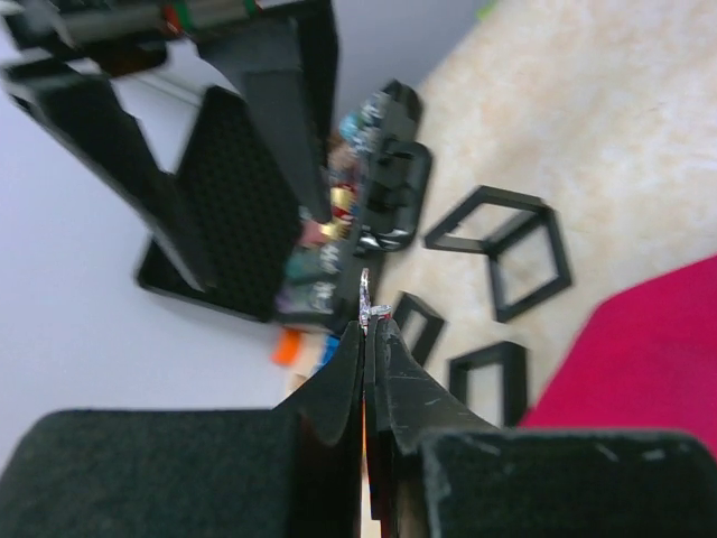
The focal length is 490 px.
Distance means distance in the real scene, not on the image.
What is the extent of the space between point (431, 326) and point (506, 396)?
0.423ft

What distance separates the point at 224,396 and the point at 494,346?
50.2cm

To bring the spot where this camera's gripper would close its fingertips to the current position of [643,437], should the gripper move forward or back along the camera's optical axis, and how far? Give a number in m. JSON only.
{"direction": "back", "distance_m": 0.115}

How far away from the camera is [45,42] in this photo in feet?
0.582

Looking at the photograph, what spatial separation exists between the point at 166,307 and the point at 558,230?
1.907ft

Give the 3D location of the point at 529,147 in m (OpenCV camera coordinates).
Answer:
(0.149, -0.106, 0.416)

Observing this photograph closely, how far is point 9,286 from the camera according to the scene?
63.7 centimetres

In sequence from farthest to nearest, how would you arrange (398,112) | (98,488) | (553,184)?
(398,112)
(553,184)
(98,488)

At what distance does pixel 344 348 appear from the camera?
0.121 m

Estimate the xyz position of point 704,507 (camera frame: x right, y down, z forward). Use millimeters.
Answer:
(23, 16, 30)

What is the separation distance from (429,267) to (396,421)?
1.404 ft

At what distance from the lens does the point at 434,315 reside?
0.439m

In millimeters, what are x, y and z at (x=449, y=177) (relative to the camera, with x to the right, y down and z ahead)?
(100, -99, 523)

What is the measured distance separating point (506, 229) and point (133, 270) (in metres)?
0.563

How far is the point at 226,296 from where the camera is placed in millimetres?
722

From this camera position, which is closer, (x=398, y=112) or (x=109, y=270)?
(x=398, y=112)

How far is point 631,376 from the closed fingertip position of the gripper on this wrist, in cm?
17.9

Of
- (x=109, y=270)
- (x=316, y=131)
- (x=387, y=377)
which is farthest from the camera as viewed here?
(x=109, y=270)

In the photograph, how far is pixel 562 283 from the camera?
0.326 m

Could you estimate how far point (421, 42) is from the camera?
0.679m

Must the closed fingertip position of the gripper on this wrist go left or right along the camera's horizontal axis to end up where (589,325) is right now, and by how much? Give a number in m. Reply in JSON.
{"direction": "right", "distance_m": 0.133}

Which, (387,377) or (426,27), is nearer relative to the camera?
(387,377)

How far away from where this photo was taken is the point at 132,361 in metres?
0.683

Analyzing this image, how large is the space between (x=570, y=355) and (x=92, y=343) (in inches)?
24.50

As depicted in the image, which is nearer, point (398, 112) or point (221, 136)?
point (398, 112)

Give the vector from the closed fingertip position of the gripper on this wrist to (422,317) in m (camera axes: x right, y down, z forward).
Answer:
(0.057, 0.027, 0.315)

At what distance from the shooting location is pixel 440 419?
8.0cm
